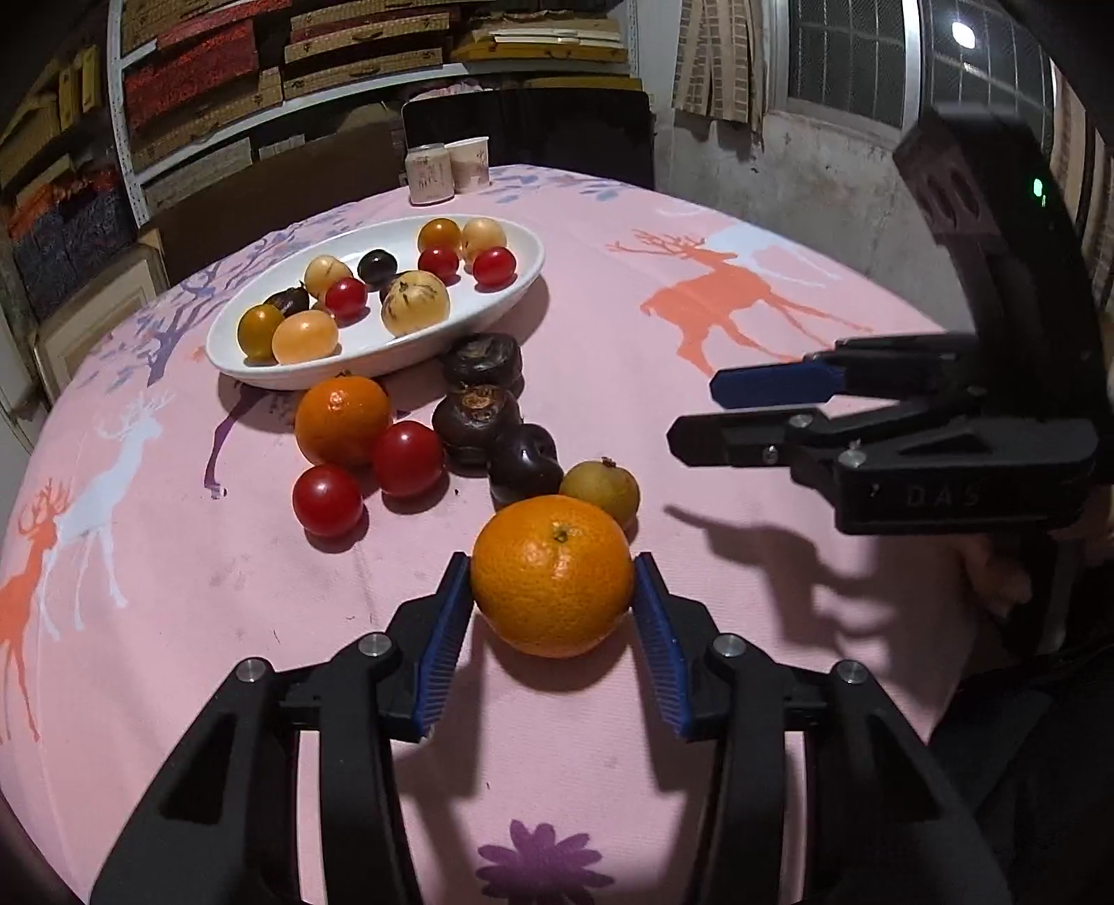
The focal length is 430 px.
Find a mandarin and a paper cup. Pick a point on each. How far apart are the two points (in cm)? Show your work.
Mandarin: at (551, 560), depth ~ 10.4 cm
Paper cup: at (466, 155), depth ~ 50.5 cm
Difference in the image plane ~ 48.5 cm
Depth difference = 50.5 - 10.4 = 40.1 cm
Total distance = sqrt(difference in the image plane**2 + depth difference**2) = sqrt(48.5**2 + 40.1**2) = 62.9 cm
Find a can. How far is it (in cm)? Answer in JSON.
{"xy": [427, 161], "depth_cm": 47.3}
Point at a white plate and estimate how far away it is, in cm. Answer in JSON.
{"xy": [369, 350], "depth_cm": 18.5}
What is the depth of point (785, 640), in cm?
12.0
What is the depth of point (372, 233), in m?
0.347
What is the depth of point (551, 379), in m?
0.223
